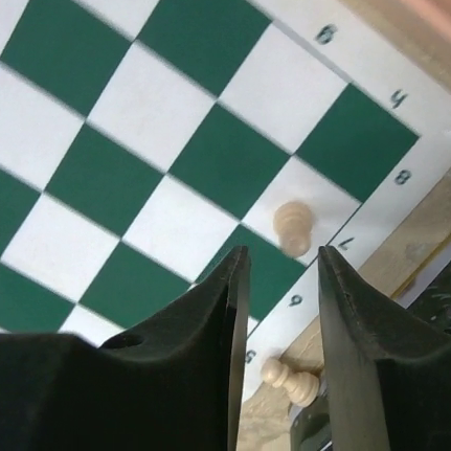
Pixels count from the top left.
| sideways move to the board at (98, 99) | 7.1 cm to the left. |
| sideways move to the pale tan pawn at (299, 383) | 0.7 cm to the right. |
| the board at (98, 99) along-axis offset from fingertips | 6.0 cm. |
